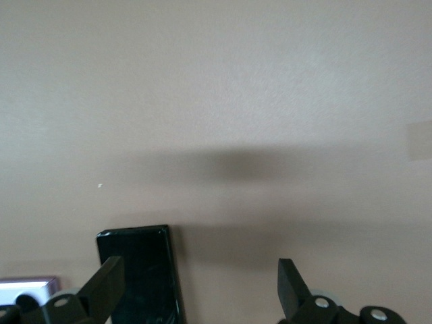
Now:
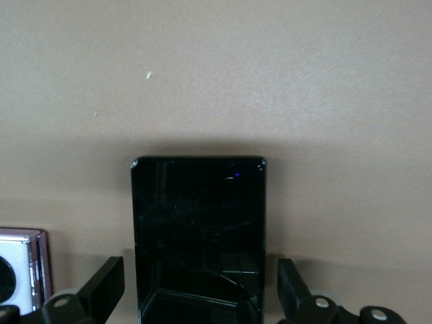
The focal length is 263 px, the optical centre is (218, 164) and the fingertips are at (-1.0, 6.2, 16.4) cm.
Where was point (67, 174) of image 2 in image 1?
[65, 245]
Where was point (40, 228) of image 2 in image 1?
[54, 276]
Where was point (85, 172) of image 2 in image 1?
[74, 243]
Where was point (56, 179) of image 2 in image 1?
[59, 248]
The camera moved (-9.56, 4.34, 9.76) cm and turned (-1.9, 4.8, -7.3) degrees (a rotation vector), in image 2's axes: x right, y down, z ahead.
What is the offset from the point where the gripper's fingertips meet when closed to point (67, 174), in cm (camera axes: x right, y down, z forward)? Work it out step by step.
Same point in image 1: (65, 245)
Lens distortion: small
With the camera's turn undone = (65, 245) rotated by (1.9, -4.8, 7.3) degrees = (26, 217)
Disparity in y = 217 - 174 = 43 px
Pixels from centre = 217 - 164 = 53 px
Depth = (focal length × move down - pixels from centre × move ahead) / disparity = (263 × 4.34 - 53 × 9.76) / 43 = (1141.42 - 517.28) / 43 = 624.14 / 43 = 14.5 cm
Right of the camera = (x - centre x) × depth / focal length = (67 - 218) × 14.5 / 263 = -8.3 cm
Down from the camera = (y - centre y) × depth / focal length = (174 - 164) × 14.5 / 263 = 0.6 cm
Offset = (right, down, depth) - fingertips = (-8.3, 0.6, 14.5) - (-1.0, 6.2, 16.4) = (-7.3, -5.6, -1.9) cm
Between the fingers? no
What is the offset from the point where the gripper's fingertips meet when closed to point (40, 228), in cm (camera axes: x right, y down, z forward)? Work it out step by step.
Same point in image 1: (54, 276)
Lens distortion: small, but the shift is too small to rely on once the turn is undone
Depth ≈ 15.6 cm
Right of the camera = (x - centre x) × depth / focal length = (40 - 218) × 15.6 / 263 = -10.6 cm
Down from the camera = (y - centre y) × depth / focal length = (228 - 164) × 15.6 / 263 = 3.8 cm
Offset = (right, down, depth) - fingertips = (-10.6, 3.8, 15.6) - (-1.0, 6.2, 16.4) = (-9.6, -2.4, -0.8) cm
Between the fingers? no
